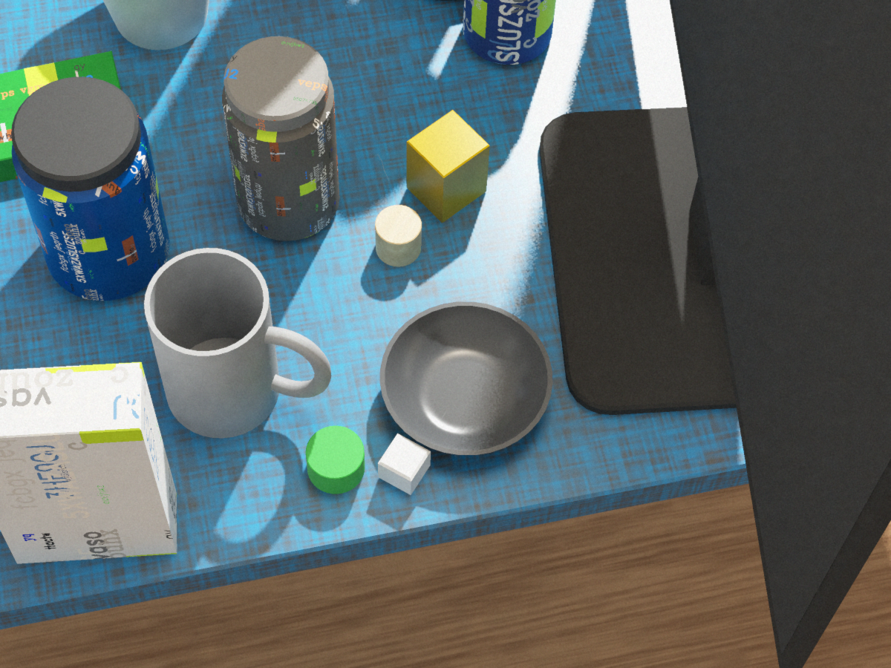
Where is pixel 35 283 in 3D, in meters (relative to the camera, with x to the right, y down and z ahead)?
(-0.257, -0.032, 1.153)

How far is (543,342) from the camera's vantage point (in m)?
1.140

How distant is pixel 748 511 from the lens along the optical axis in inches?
68.53

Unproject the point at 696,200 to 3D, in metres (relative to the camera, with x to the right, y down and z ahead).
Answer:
(0.157, -0.083, 1.150)

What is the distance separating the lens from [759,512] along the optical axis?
972 mm

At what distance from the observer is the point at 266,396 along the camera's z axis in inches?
42.97

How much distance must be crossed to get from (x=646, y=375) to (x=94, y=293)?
0.343 meters

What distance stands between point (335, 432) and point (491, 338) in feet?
0.385

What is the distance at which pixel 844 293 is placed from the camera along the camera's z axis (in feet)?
2.571

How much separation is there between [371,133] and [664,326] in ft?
0.778

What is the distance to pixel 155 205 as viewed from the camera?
3.615 feet

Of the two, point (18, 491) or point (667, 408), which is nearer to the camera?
point (18, 491)

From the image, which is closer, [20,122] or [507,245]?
[20,122]

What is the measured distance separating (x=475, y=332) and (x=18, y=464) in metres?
0.309

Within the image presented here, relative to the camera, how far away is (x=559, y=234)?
1166 millimetres

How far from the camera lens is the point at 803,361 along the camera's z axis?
0.862 m

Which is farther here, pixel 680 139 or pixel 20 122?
pixel 680 139
